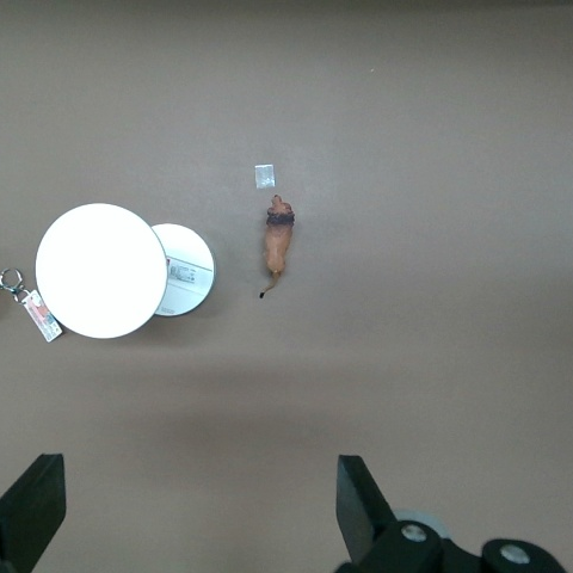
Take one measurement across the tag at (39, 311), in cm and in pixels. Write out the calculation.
Actual size ≈ 7.0 cm
Edges: (27, 294), (56, 337)
Size in the image = √((56 − 27)² + (337 − 294)²) = 52 px
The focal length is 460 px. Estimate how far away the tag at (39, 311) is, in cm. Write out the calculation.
Depth = focal length × actual size ÷ size in the image = 460 × 7.0 ÷ 52 = 61.9 cm
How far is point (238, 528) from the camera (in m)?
0.644
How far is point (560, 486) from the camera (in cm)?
62.3
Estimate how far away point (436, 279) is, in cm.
61.0
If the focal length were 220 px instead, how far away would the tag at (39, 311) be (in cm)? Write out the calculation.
Depth = focal length × actual size ÷ size in the image = 220 × 7.0 ÷ 52 = 29.6 cm
